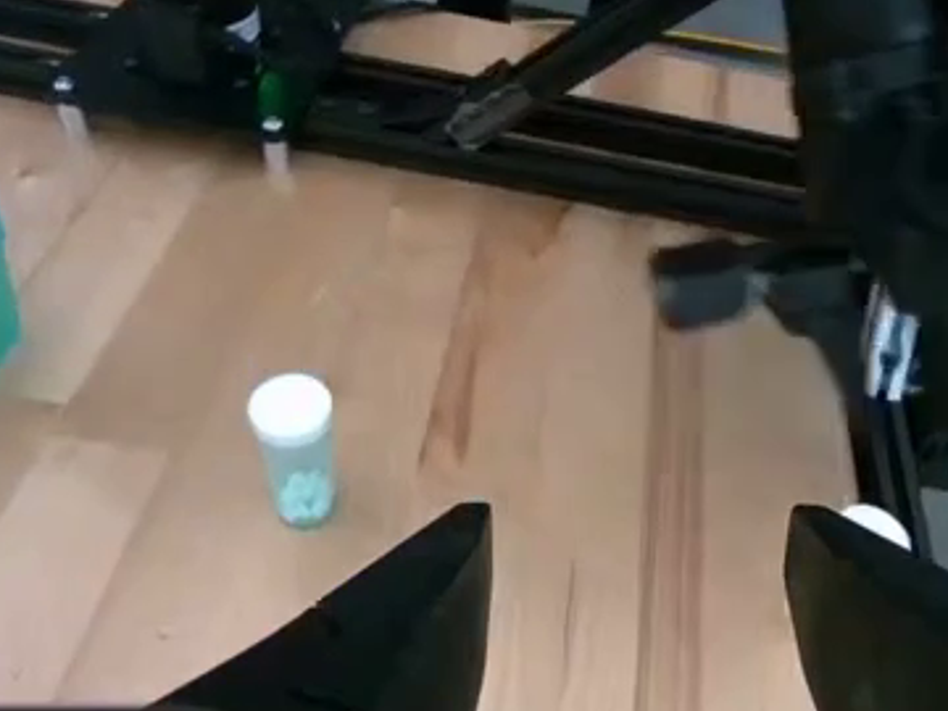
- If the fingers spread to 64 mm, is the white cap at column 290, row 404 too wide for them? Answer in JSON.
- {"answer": false}
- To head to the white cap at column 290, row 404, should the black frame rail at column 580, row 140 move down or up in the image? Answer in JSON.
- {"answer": "down"}
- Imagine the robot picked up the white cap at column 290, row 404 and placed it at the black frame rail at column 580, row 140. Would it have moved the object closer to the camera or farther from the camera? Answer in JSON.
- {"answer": "farther"}
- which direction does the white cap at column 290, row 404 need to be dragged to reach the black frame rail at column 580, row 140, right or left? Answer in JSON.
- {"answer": "right"}
